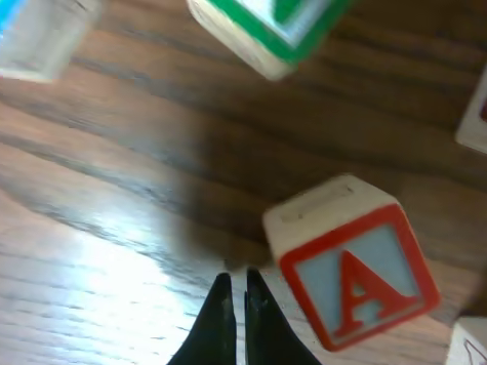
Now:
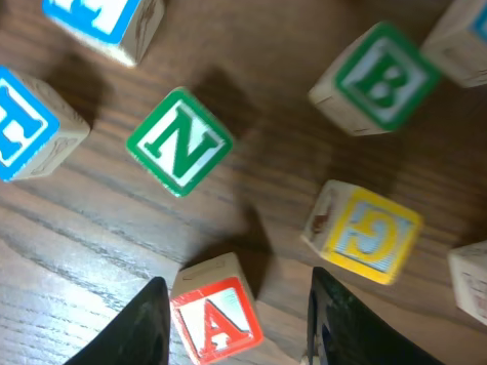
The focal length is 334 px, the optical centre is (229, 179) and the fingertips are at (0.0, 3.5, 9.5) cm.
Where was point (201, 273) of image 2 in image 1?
[314, 207]
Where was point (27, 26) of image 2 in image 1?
out of view
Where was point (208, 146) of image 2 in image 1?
out of view
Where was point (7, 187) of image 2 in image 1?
out of view
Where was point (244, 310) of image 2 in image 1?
[409, 258]
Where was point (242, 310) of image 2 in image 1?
[405, 259]
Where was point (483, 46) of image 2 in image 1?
out of view
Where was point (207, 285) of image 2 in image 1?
[340, 224]
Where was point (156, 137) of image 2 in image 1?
out of view
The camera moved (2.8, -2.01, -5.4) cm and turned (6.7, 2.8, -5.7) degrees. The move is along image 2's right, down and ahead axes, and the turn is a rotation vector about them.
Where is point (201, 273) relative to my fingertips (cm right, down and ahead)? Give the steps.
Match in image 1: (314, 207)
Lens distortion: small
Without the rotation = (314, 207) rotated by (-6.7, -2.8, 5.7) degrees = (293, 254)
Disparity in x = 293 − 201 = 92 px
Pixels from centre = 293 − 229 = 64 px
Depth = (focal length × move right − pixels from centre × move ahead) ÷ disparity = (334 × 2.8 − 64 × (-5.4)) ÷ 92 = (935.2 − (-345.6)) ÷ 92 = 1280.8 ÷ 92 = 13.9 cm
Right of the camera = (x − centre x) × depth ÷ focal length = (201 − 229) × 13.9 ÷ 334 = -1.2 cm
Down from the camera = (y − centre y) × depth ÷ focal length = (273 − 179) × 13.9 ÷ 334 = 3.9 cm
From the fingertips = (right, down, depth) − fingertips = (-1.2, 3.9, 13.9) − (0.0, 3.5, 9.5) = (-1.2, 0.4, 4.4) cm
Between the fingers? no
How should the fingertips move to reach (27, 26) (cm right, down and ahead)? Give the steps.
Match in image 1: out of view, so can't triangulate
Estimated depth ≈ 14.3 cm
Right of the camera ≈ -8.8 cm
Down from the camera ≈ -6.7 cm
From the fingertips = (right, down, depth) − fingertips = (-8.8, -6.7, 14.3) − (0.0, 3.5, 9.5) = (-8.8, -10.2, 4.8) cm
Between the fingers? no
